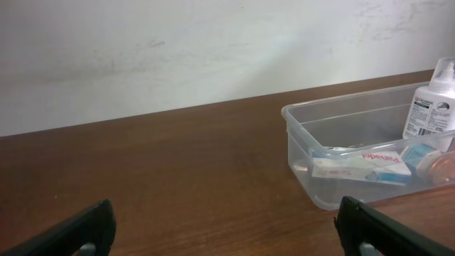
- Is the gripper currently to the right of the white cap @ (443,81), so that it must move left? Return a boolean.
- False
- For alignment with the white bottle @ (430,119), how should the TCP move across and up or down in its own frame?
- Move 30.9 cm to the right and 6.9 cm down.
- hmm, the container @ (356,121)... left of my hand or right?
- Confirmed: right.
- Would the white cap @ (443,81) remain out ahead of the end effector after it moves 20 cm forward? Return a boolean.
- True
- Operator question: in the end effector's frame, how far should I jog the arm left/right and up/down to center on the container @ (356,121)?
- In the gripper's frame, pointing the fingers straight at the container @ (356,121) calls for a shift of 21.4 cm to the right and 8.5 cm down.
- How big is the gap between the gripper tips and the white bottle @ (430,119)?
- It's 40.3 cm.
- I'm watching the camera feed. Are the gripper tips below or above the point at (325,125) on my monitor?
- In the shot, the gripper tips are below the point at (325,125).
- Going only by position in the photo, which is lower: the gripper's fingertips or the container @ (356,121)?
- The gripper's fingertips are lower in the photo.
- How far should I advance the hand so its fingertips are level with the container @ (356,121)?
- 27.9 cm in the pointing direction.
